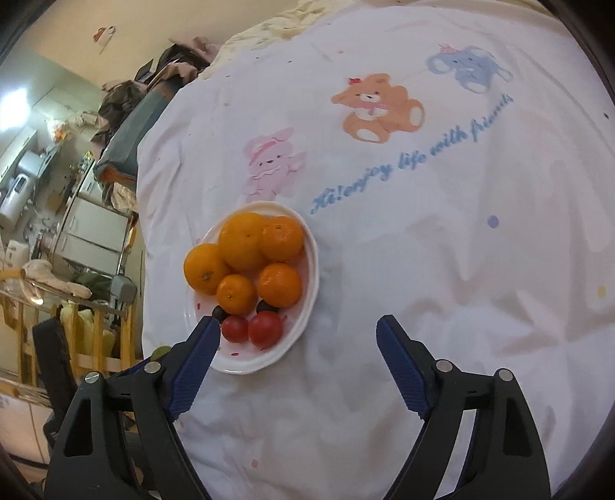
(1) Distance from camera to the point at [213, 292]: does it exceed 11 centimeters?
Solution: yes
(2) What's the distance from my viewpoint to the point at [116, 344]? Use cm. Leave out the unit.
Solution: 135
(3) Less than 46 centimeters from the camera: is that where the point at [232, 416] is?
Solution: yes
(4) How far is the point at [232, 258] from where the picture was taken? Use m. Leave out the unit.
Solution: 0.24
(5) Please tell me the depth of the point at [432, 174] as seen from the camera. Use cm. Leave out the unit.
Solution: 18
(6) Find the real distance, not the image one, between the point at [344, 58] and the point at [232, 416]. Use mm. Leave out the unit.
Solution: 550
